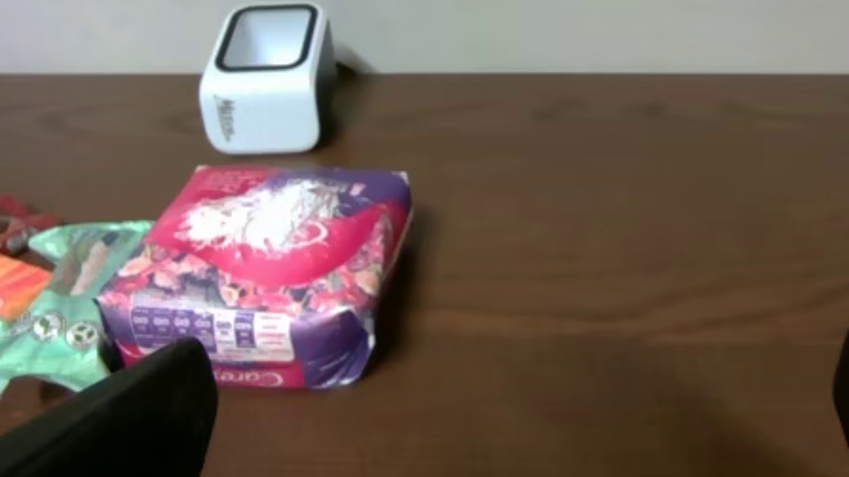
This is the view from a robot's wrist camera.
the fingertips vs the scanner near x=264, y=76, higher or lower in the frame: Lower
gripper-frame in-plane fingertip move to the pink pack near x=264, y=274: 114 mm left, then 88 mm down
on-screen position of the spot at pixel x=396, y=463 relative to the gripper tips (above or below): Below
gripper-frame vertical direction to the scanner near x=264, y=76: Down
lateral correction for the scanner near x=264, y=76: Left
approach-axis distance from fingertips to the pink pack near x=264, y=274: 159 mm
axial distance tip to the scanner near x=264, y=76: 369 mm
